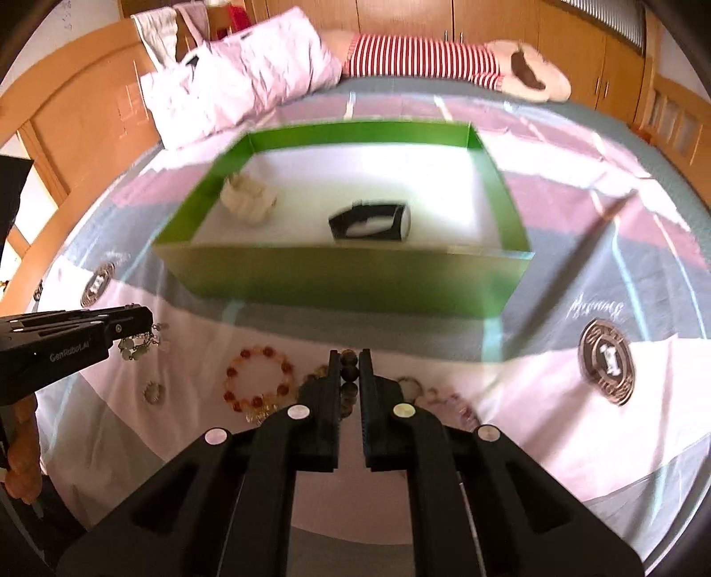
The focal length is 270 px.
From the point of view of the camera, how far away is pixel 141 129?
46.9cm

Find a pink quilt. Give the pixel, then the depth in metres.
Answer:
(235, 75), 0.452 metres

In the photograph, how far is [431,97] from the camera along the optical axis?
51.0 centimetres

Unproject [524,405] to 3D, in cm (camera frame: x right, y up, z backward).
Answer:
(12.0, -8.0, -14.9)

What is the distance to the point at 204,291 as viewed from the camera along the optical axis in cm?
22.1

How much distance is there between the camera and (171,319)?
0.221 meters

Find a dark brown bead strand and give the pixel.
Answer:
[349, 373]

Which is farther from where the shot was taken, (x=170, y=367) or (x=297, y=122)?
(x=297, y=122)

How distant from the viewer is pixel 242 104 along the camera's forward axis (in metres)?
0.497

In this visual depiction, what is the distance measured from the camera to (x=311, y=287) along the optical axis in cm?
19.0

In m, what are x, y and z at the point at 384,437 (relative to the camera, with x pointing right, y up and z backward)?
(0.009, -0.042, -0.070)

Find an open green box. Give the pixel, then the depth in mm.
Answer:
[337, 284], 181 mm

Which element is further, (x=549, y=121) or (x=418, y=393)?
(x=549, y=121)

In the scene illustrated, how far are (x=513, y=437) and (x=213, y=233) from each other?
1.050 feet

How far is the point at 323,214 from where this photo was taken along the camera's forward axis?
279 mm

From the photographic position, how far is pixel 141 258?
0.928 feet

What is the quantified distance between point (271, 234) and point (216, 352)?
0.132 metres

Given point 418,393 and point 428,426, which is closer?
point 428,426

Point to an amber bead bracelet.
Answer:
(260, 384)

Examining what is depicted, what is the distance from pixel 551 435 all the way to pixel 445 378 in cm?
9.4

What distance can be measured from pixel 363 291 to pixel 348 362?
7.1cm
